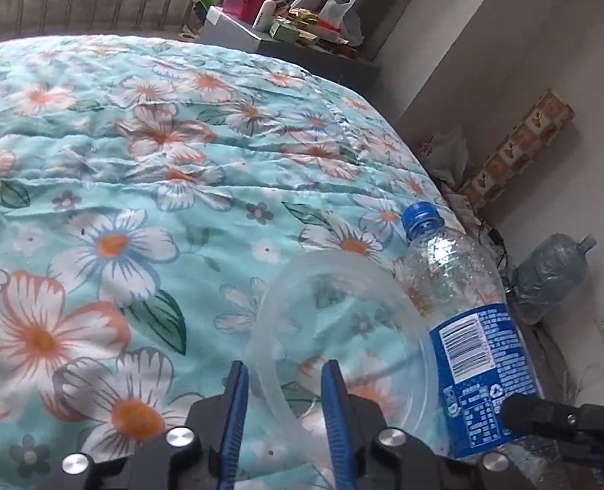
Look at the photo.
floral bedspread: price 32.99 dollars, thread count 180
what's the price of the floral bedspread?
32.99 dollars
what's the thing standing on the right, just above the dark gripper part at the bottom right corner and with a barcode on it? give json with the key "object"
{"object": "plastic bottle"}
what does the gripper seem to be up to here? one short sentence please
it seems to be picking up or placing a clear round plastic container on the bed.
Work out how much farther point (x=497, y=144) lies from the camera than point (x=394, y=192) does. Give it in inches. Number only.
45.7
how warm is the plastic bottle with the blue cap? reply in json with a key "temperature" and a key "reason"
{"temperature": null, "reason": "can't tell the temperature from a photo"}
